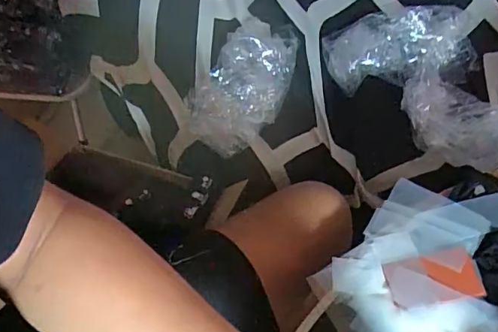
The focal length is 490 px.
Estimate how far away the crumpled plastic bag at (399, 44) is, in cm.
103.4
